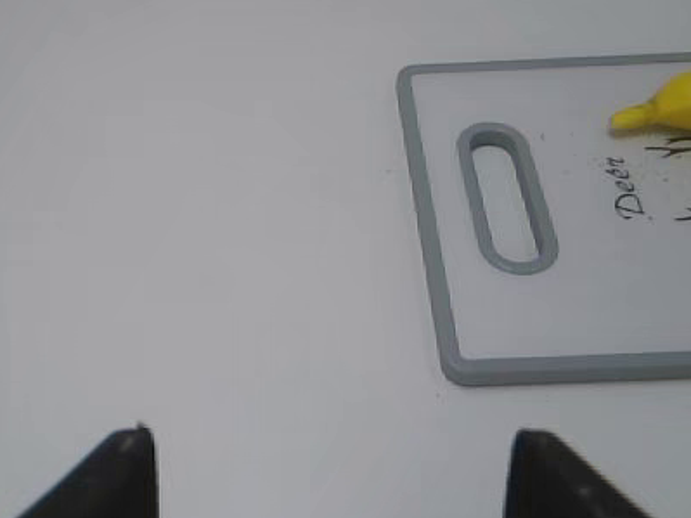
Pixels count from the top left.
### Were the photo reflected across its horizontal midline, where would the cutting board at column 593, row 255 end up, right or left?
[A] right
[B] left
A

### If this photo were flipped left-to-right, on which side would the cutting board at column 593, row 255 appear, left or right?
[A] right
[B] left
B

